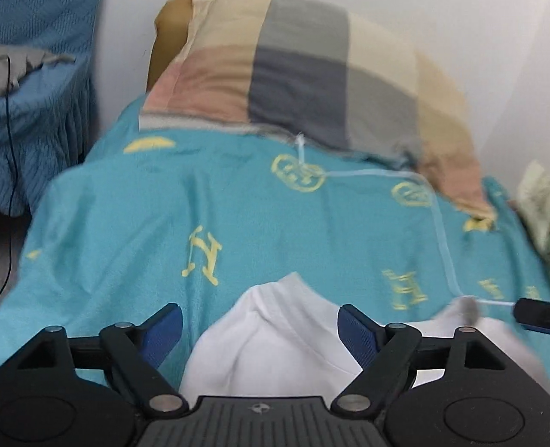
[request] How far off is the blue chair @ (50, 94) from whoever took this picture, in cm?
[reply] 39.6
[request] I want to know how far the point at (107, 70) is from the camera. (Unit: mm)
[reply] 694
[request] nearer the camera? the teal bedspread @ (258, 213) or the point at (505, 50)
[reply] teal bedspread @ (258, 213)
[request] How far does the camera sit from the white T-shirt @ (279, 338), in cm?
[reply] 18.9
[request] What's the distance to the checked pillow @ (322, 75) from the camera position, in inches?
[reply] 20.2
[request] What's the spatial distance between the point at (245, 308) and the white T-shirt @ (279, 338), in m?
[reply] 0.029
